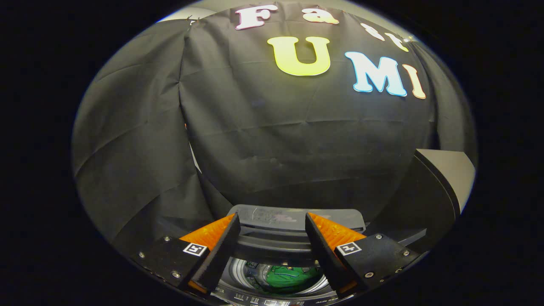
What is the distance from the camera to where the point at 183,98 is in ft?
1.604

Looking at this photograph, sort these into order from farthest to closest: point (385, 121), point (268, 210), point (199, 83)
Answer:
point (385, 121) > point (199, 83) > point (268, 210)

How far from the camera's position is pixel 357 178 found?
2.454 ft

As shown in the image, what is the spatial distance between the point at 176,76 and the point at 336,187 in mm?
1145

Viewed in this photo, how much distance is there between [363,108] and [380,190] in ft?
2.139

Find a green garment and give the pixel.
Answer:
[293, 276]

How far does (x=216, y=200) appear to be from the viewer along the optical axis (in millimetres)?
702

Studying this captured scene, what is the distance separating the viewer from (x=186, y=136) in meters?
0.544

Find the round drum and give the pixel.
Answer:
[244,271]

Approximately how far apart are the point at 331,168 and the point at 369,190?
0.376 meters

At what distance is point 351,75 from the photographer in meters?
0.523

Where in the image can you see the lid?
(433,191)

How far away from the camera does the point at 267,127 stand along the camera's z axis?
25.74 inches

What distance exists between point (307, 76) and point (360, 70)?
317 mm

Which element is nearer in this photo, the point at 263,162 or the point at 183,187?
the point at 183,187

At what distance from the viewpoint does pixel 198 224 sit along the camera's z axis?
57.2 cm

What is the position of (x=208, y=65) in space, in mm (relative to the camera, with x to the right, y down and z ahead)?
(-332, -525, 466)

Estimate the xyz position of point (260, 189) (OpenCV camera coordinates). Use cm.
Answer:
(-8.9, 20.3, 77.4)

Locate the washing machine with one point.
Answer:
[293, 219]

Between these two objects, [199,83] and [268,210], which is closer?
[268,210]

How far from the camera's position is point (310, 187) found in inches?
31.06
